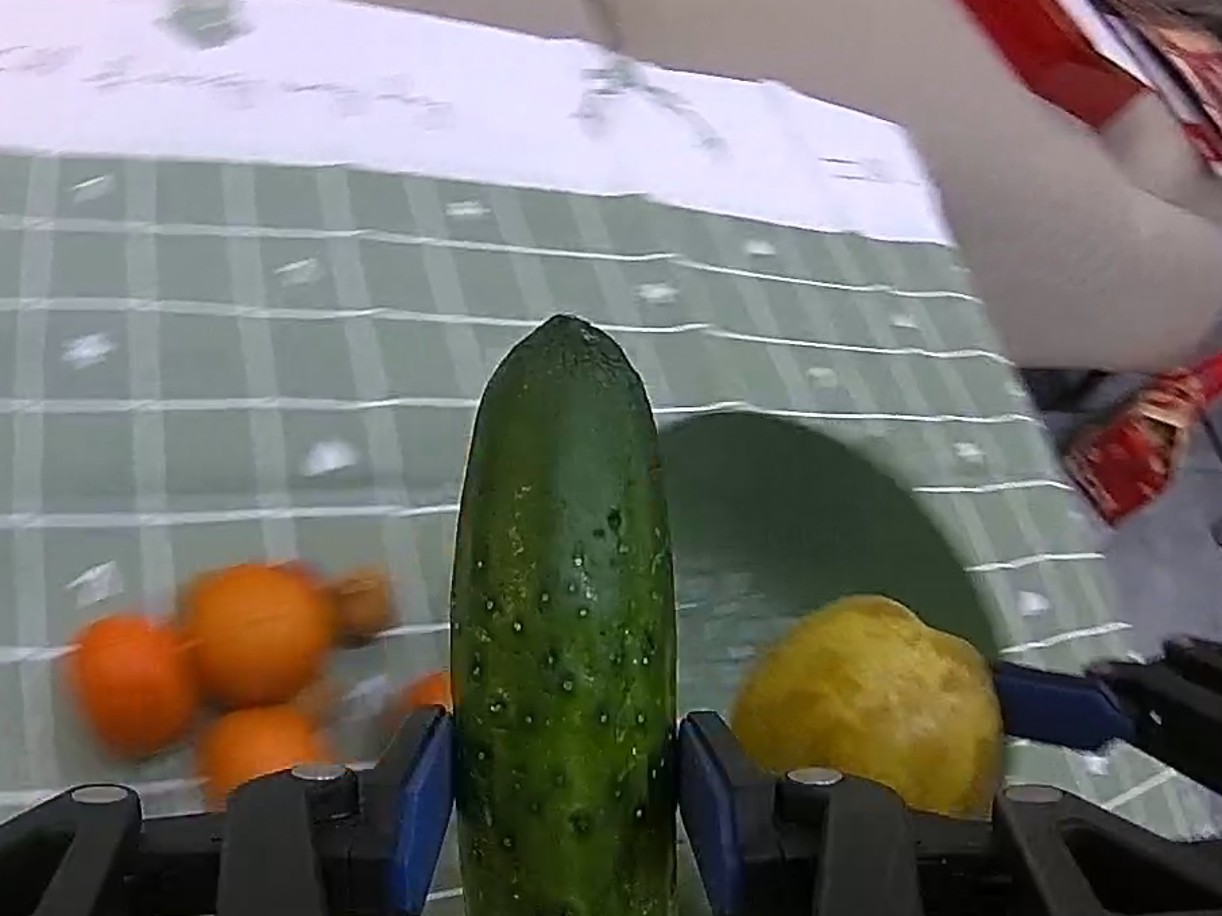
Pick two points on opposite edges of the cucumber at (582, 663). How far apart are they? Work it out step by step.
Actual size ~ 3.3 cm
Endpoints: (452, 664), (675, 663)
Size in pixels = sqrt((675 - 452)**2 + (664 - 663)**2) = 223 px
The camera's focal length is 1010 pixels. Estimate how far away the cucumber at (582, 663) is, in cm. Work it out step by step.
Distance from the camera = focal length * actual size / size in pixels = 1010 * 3.3 / 223 = 14.9 cm
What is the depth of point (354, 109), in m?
0.50
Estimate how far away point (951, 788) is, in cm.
19.1
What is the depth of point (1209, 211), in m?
1.11
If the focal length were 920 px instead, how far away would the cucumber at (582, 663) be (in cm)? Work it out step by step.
Distance from the camera = focal length * actual size / size in pixels = 920 * 3.3 / 223 = 13.6 cm
